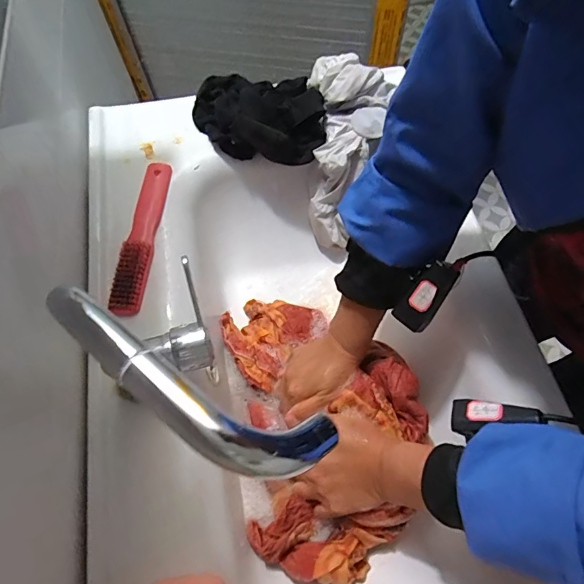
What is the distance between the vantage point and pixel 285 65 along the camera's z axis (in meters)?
0.881

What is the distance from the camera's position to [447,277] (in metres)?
0.402

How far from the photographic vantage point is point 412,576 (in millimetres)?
418

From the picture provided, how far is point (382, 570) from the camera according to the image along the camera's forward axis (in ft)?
1.412

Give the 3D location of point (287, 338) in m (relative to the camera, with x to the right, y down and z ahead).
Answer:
(-0.007, 0.062, 0.571)

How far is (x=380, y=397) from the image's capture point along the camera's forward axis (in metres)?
0.458

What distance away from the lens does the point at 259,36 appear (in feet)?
2.755

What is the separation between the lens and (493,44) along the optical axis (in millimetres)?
247

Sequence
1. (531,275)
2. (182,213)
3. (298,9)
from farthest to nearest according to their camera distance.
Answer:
(298,9), (182,213), (531,275)

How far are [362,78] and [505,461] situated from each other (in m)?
0.470

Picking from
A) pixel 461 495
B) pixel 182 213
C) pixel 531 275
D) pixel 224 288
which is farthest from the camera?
pixel 224 288

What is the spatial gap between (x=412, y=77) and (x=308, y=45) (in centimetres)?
63.9

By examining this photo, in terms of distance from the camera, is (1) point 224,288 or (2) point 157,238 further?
(1) point 224,288

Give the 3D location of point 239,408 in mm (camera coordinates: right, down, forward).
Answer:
(-63, 140, 512)

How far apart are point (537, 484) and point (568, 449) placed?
0.032 meters

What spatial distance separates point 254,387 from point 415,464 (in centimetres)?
20.9

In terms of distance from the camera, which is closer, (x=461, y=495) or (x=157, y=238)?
(x=461, y=495)

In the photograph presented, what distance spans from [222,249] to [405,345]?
0.278m

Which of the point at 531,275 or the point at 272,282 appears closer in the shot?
the point at 531,275

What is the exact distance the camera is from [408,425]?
1.473 feet

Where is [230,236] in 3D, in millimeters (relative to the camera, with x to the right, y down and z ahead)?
(-87, -79, 601)

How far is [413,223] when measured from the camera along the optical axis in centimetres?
37.7

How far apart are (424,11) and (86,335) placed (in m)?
0.799
